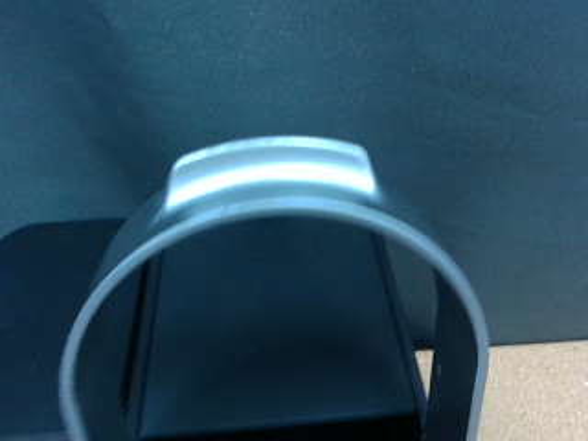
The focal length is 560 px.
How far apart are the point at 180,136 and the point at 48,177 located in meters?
0.126

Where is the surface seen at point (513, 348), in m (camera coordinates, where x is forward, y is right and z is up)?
(0.606, 0.225, -0.137)

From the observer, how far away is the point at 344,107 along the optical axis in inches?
15.47

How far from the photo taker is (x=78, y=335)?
0.148 meters

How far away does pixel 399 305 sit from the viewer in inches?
10.35

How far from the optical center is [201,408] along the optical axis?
0.739 ft

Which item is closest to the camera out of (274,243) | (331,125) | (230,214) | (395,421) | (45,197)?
(230,214)

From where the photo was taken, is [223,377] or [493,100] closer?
[223,377]

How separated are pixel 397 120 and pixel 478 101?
0.056 meters

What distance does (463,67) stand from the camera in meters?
0.358

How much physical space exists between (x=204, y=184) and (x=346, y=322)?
0.443ft

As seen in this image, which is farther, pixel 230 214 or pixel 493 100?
pixel 493 100

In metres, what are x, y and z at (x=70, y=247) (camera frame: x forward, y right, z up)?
(0.288, -0.118, -0.014)

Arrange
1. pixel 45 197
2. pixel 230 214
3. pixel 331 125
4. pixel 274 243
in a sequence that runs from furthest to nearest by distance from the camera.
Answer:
pixel 45 197 > pixel 331 125 > pixel 274 243 > pixel 230 214

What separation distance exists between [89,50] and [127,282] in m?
0.162

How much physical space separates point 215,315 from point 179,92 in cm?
16.9

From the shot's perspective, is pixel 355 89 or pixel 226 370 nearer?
pixel 226 370

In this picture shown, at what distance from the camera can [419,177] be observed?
0.437 m

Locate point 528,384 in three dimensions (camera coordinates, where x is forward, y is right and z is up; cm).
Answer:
(57.6, 22.8, -16.8)

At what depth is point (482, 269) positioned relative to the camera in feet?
1.649

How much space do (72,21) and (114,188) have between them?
0.467 ft

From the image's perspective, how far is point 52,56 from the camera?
36.0 cm

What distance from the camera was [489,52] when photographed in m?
0.347
